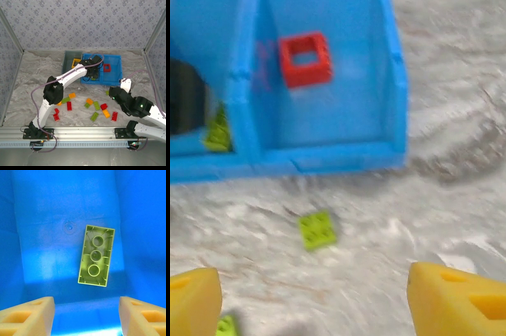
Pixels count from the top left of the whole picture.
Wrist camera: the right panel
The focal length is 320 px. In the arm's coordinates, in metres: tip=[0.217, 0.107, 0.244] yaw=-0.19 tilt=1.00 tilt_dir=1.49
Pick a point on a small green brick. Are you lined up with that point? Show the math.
Small green brick: pixel (317, 229)
Where the gripper would land, going straight down: (355, 328)
Error right in the picture ≈ -0.029 m
Error up in the picture ≈ 0.086 m
Picture right, in the arm's axes = (cos(yaw), sin(yaw)) = (cos(-0.19), sin(-0.19)) = (0.982, -0.189)
Picture up, in the arm's axes = (-sin(yaw), cos(yaw)) = (0.189, 0.982)
Move = error right · picture right + error up · picture up = -0.029 · (0.982, -0.189) + 0.086 · (0.189, 0.982) = (-0.012, 0.090) m
Goal = tip + move = (0.217, 0.107) + (-0.012, 0.090) = (0.205, 0.197) m
Distance to move = √((-0.012)² + 0.090²) = 0.091 m
Lined up (within 0.02 m)? 0.091 ≥ 0.02, so no
